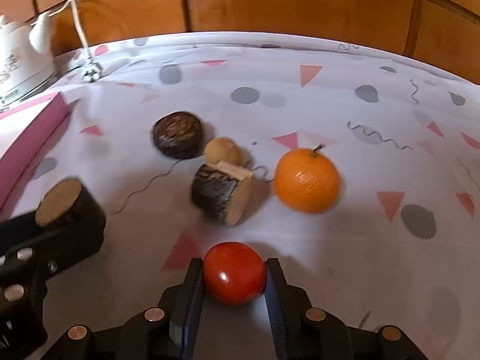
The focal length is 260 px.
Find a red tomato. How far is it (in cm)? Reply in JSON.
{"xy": [234, 273], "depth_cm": 10.4}
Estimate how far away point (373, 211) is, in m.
0.148
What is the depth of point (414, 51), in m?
0.304
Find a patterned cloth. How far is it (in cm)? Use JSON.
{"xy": [407, 156], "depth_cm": 18.6}
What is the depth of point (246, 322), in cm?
10.8
